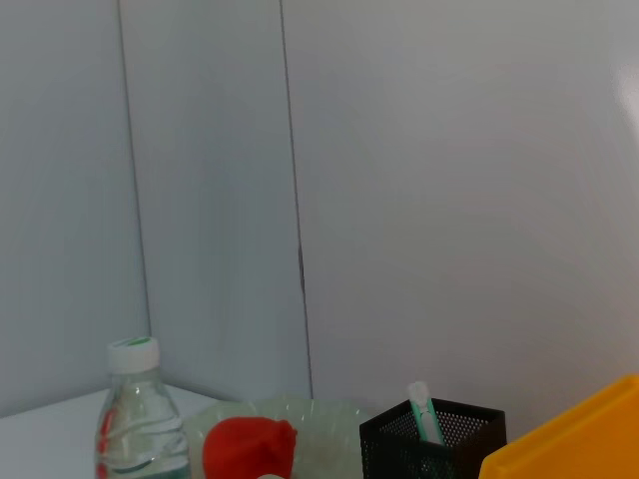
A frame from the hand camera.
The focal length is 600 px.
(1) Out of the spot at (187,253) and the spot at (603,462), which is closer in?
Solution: The spot at (603,462).
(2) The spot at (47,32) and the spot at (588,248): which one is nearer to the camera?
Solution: The spot at (588,248).
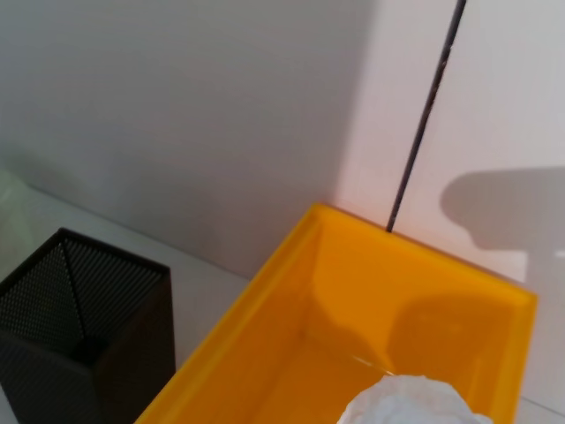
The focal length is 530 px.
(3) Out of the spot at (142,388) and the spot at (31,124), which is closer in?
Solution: The spot at (142,388).
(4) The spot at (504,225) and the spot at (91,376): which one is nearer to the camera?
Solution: The spot at (91,376).
